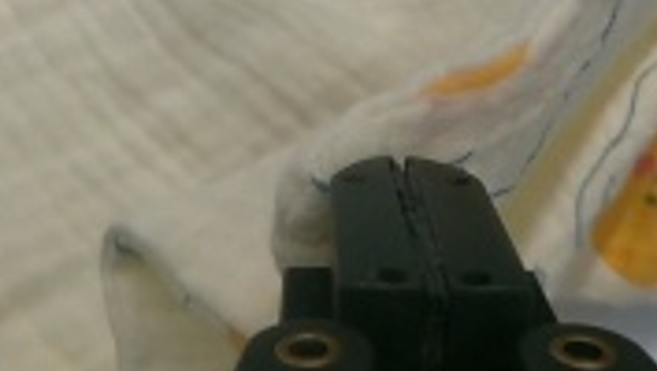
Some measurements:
Measured from the camera, the cloth at (172, 61) is 22 centimetres away.
The spot at (462, 324) has a depth from the camera of 8 centimetres.
Of the spot at (102, 135) and the spot at (506, 332), the one with the larger depth is the spot at (102, 135).
Taking depth into account, the cloth at (172, 61) and the spot at (462, 324) are 15 centimetres apart.
Between the spot at (64, 24) and the spot at (577, 272), the one that lies farther from the camera is the spot at (64, 24).
The picture puts the spot at (220, 94) at a depth of 21 centimetres.
Judging by eye, the spot at (27, 217) is 19 centimetres from the camera.
